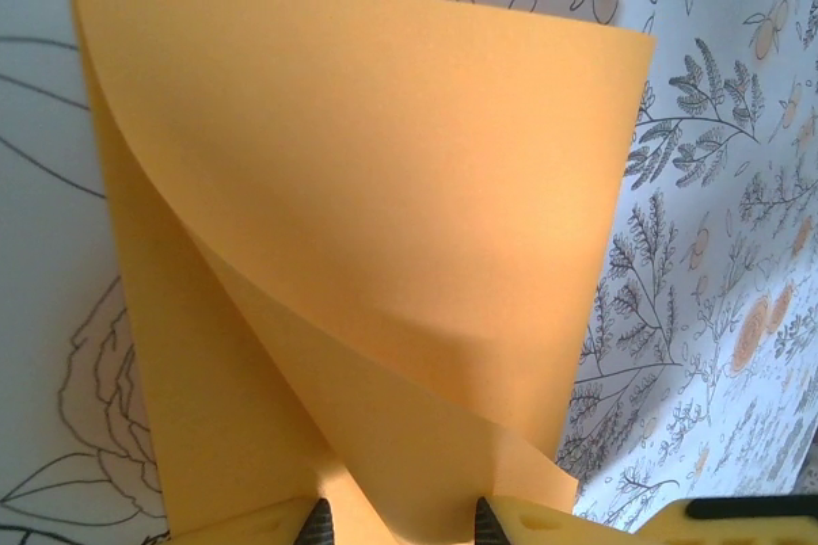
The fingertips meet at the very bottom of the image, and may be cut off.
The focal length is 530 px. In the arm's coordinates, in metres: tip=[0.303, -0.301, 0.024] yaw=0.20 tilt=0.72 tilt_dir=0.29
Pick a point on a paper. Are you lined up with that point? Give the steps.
Paper: at (361, 237)
Spot straight below the gripper: (385, 506)
Error right in the picture ≈ -0.001 m
Error up in the picture ≈ 0.049 m
Picture right, in the arm's axes = (cos(yaw), sin(yaw)) = (cos(0.20), sin(0.20)) = (0.980, 0.199)
Picture up, in the arm's axes = (-sin(yaw), cos(yaw)) = (-0.199, 0.980)
Move = error right × picture right + error up × picture up = -0.001 × (0.980, 0.199) + 0.049 × (-0.199, 0.980) = (-0.011, 0.048) m
Target = tip + move = (0.303, -0.301) + (-0.011, 0.048) = (0.292, -0.253) m
Length of the move = √((-0.011)² + 0.048²) = 0.049 m
Lined up (within 0.02 m)? 0.049 ≥ 0.02, so no
